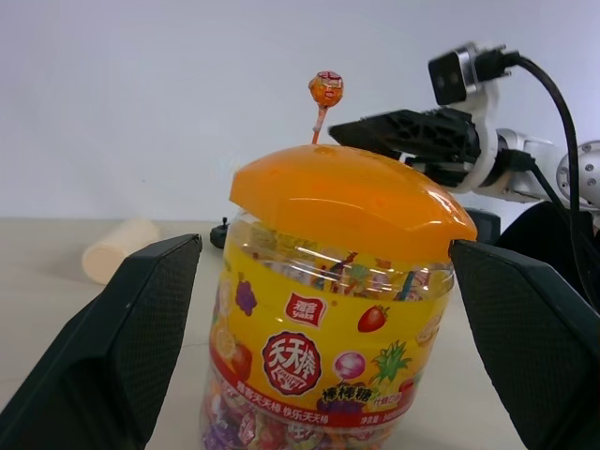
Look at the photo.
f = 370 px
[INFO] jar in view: yes
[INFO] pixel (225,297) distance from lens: 7.2 in
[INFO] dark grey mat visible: no
